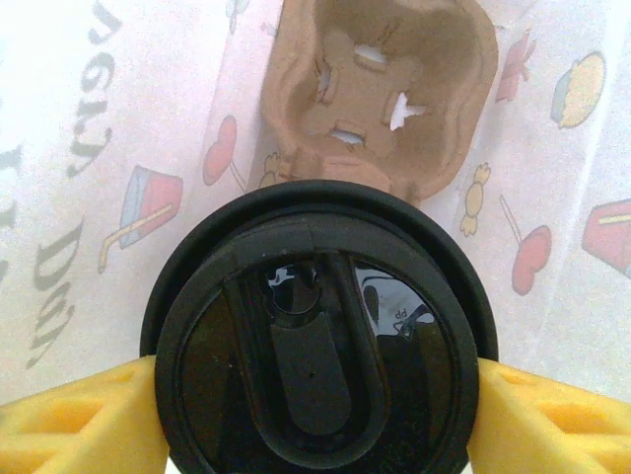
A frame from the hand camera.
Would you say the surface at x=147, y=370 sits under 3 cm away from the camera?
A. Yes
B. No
B
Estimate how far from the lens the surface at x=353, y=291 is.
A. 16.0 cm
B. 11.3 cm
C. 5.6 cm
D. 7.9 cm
D
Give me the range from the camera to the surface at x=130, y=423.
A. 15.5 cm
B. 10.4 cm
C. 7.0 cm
C
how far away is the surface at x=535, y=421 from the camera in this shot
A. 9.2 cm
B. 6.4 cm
B
